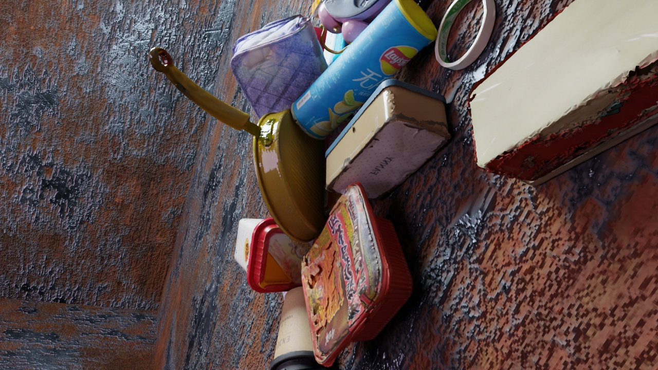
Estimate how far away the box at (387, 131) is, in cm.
56.1
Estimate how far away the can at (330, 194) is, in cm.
69.2
